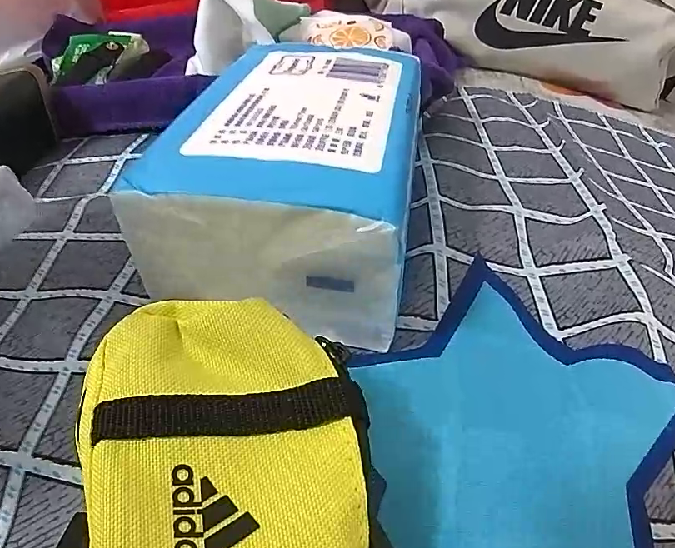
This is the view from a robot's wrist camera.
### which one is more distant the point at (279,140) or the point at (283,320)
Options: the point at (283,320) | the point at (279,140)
the point at (279,140)

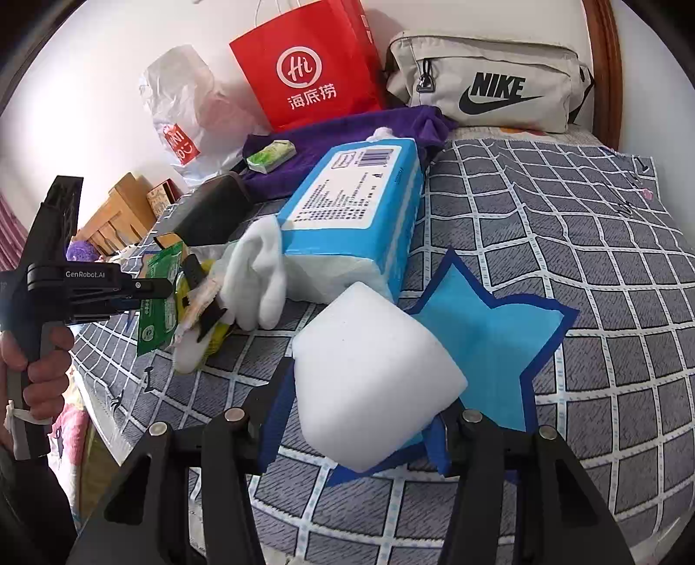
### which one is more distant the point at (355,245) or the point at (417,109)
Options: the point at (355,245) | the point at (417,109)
the point at (417,109)

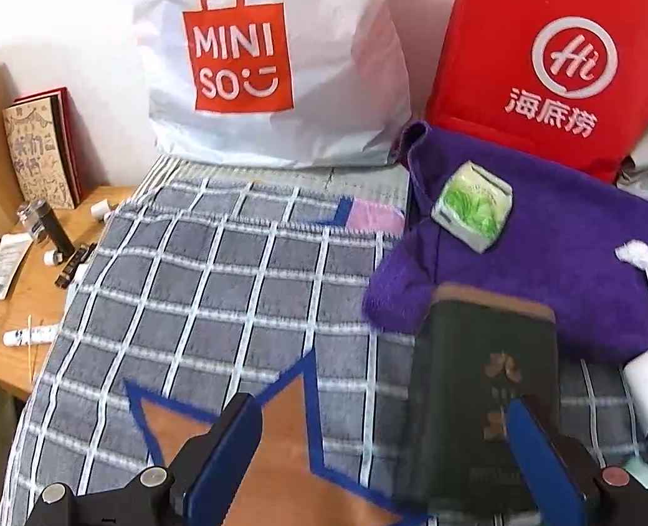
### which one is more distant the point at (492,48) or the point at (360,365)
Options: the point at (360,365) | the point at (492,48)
the point at (492,48)

